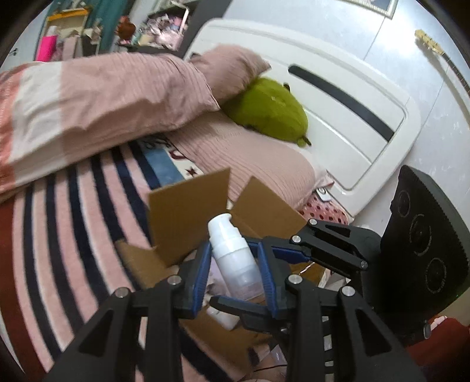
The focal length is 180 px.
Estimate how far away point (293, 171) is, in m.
0.492
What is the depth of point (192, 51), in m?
0.980
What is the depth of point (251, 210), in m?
0.267
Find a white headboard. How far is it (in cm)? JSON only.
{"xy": [352, 117], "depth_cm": 54.0}
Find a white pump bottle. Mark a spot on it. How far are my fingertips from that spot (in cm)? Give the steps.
Where the fingertips would meet: at (233, 246), depth ≈ 13.1 cm
White pump bottle: at (233, 256), depth ≈ 11.2 cm
Forward = object depth - fingertip depth = 11.2 - 13.1 = -1.9 cm
Right of the fingertips ≈ 0.0 cm
Down from the fingertips ≈ 0.2 cm
Straight-line distance = √(forward² + right² + down²) = √((-1.9)² + 0.0² + 0.2²) = 1.9 cm
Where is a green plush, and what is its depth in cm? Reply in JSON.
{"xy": [270, 111], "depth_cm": 56.5}
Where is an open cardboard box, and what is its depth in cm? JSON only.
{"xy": [188, 212], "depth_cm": 21.8}
